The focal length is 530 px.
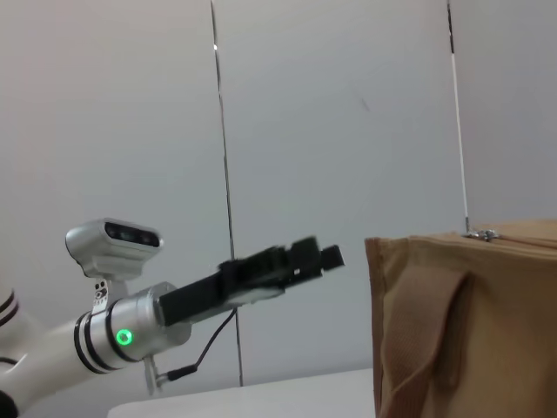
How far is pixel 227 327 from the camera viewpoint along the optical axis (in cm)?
80.1

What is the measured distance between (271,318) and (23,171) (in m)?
0.415

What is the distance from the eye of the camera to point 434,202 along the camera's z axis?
87.4cm

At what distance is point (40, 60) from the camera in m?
0.752

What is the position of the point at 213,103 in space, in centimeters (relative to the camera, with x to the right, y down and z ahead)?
(-10.8, -16.3, 80.3)

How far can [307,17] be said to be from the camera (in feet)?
2.766

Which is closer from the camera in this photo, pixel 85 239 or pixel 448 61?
pixel 85 239

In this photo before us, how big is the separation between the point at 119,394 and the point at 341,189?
0.452m

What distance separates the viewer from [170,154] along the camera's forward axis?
0.787m

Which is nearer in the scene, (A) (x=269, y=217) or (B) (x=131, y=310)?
(B) (x=131, y=310)

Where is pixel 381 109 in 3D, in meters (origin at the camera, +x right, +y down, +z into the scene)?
(0.159, -0.165, 0.862)

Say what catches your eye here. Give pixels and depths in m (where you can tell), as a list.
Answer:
- bag (470, 331)
- pale panelled wall (348, 113): 0.851 m

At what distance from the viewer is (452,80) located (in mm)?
886

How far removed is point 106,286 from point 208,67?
18.31 inches

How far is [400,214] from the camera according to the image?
2.832 feet

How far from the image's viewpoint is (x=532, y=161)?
755 mm

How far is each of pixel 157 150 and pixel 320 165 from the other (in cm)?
25.2

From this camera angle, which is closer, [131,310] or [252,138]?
[131,310]
